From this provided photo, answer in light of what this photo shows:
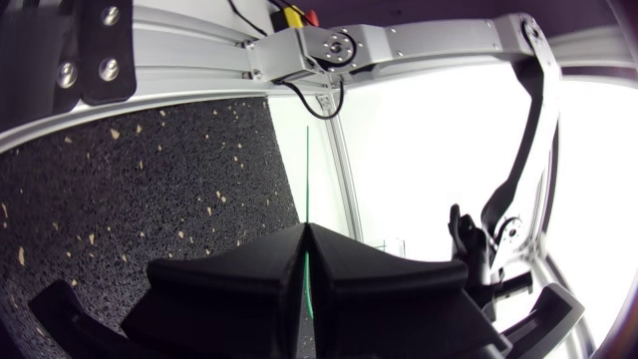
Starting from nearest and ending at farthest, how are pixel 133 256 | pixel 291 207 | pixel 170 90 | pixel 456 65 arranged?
pixel 133 256
pixel 170 90
pixel 291 207
pixel 456 65

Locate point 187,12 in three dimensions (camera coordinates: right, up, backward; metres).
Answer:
(-0.140, 0.179, -0.187)

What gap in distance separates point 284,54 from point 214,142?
0.429ft

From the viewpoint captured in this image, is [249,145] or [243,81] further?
[249,145]

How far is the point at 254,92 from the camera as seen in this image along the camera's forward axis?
0.270 meters

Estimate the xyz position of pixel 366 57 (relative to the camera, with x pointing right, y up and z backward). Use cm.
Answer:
(6.5, 12.8, -23.4)

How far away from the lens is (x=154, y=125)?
0.142 meters

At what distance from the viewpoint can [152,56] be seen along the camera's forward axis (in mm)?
116

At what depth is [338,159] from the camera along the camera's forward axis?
681 mm

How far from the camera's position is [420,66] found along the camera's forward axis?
0.521 m

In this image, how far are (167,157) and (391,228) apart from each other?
0.741 metres

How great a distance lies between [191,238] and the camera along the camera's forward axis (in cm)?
16.2

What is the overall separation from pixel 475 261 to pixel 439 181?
499 millimetres

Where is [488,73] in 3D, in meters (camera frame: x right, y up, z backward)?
(0.547, 0.290, -0.485)

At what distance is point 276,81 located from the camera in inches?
11.20

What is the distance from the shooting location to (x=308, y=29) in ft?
0.768

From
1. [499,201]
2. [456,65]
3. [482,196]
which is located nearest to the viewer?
[499,201]

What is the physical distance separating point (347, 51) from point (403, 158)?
50.0 centimetres

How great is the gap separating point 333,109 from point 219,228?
51.6 cm

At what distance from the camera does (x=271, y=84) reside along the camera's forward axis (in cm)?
28.3

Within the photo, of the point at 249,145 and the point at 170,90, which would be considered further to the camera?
the point at 249,145

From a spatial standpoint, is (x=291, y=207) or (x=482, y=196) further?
(x=482, y=196)

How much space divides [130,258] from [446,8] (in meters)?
3.126
